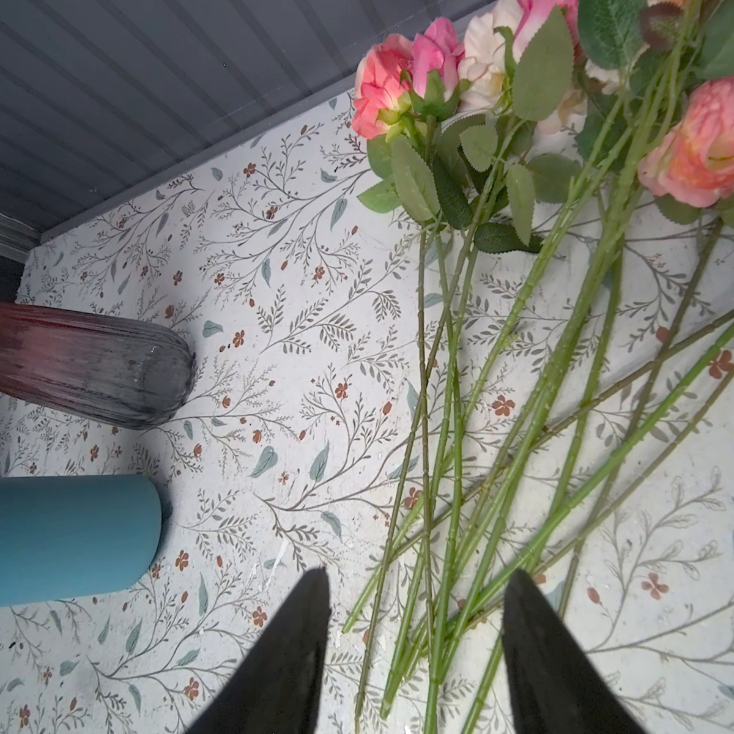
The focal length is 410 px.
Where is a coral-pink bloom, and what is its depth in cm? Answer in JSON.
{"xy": [439, 52], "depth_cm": 32.6}
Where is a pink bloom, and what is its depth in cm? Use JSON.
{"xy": [716, 146], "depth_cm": 22.1}
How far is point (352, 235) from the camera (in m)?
0.383
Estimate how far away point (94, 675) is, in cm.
39.2
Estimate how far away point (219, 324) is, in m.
0.433
